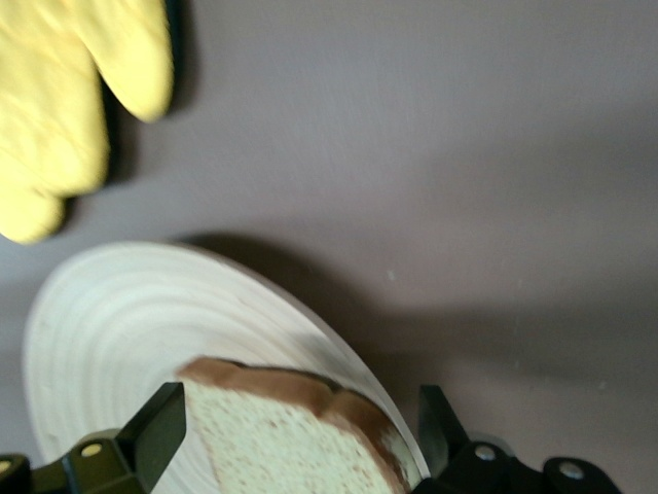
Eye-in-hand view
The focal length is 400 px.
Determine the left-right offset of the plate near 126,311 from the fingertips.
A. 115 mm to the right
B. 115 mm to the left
B
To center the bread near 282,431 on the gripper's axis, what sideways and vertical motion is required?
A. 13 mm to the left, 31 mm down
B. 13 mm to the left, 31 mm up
A
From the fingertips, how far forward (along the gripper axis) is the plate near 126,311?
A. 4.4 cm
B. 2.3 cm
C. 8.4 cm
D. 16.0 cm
C
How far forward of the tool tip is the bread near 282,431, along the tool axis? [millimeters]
23 mm
